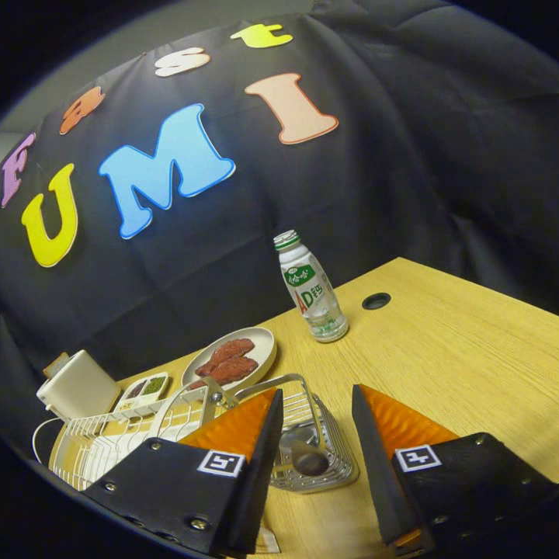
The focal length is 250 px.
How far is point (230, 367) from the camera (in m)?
0.400
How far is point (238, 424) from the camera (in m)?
0.099
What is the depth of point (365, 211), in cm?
61.8
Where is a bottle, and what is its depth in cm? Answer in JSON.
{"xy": [310, 288], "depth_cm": 37.7}
